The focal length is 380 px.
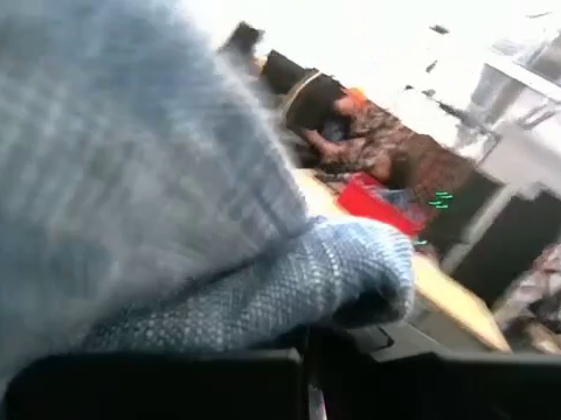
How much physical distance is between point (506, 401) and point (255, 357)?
2.3cm

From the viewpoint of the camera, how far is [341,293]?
0.067m

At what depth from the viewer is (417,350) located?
0.190 ft

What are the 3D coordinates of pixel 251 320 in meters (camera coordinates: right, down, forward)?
(-0.005, 0.018, 0.062)

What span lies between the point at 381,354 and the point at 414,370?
0.013 m

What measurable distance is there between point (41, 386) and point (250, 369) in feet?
0.063

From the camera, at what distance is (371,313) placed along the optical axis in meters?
0.070

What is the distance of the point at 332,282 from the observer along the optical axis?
0.067 meters

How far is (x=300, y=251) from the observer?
0.231ft

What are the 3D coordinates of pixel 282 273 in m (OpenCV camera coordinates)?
(0.000, 0.011, 0.067)

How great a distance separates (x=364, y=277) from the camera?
0.068 metres

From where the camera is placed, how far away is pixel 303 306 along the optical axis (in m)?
0.065

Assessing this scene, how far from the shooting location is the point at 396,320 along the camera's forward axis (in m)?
0.070

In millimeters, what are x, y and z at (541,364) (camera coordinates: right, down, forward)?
(23, 14, 34)

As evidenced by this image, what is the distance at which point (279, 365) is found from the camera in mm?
34

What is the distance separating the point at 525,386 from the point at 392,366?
0.76 inches
